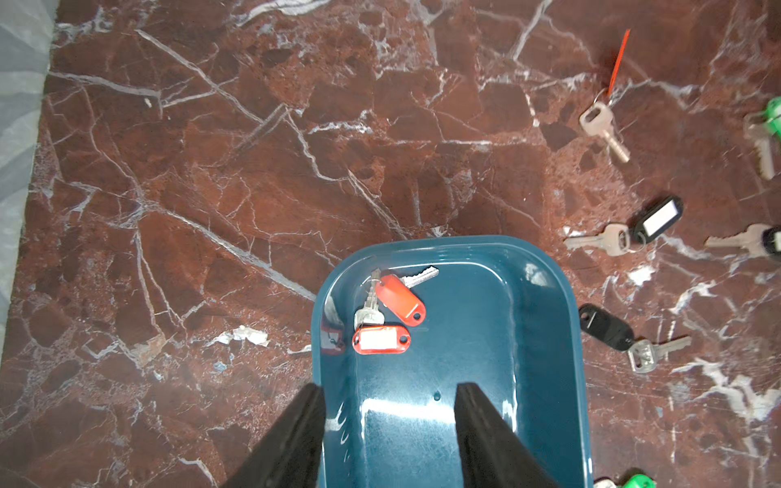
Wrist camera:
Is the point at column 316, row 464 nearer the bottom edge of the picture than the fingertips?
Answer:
yes
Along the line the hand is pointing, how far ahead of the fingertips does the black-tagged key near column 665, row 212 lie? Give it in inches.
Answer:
5.9 in
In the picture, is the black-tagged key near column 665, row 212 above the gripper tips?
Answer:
yes
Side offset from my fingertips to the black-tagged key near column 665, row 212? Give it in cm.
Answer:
22.9 cm to the right
